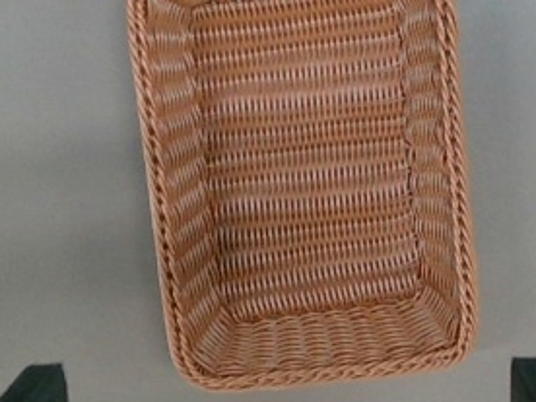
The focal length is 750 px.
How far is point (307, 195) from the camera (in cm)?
63.6
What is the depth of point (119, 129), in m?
0.63
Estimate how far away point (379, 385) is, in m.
0.66
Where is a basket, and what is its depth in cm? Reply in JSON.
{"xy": [294, 68], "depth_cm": 62.2}
